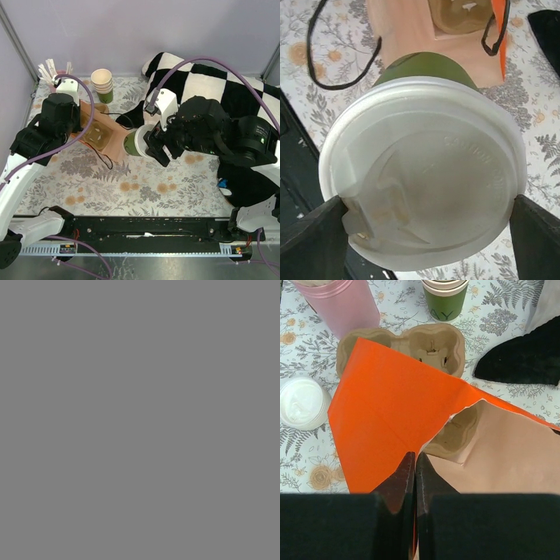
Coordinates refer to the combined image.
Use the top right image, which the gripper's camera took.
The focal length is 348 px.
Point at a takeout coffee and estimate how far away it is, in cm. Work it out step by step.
Location: (424, 167)
Opposite edges: (353, 103), (491, 242)
Size in the image = √((491 - 353)² + (242 - 103)²) = 196 px
Actual size ≈ 8.3 cm
Depth = focal length · actual size / size in the image = 348 · 8.3 / 196 = 14.7 cm
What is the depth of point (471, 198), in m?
0.141
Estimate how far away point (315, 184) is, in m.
0.533
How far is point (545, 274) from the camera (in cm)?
10.1
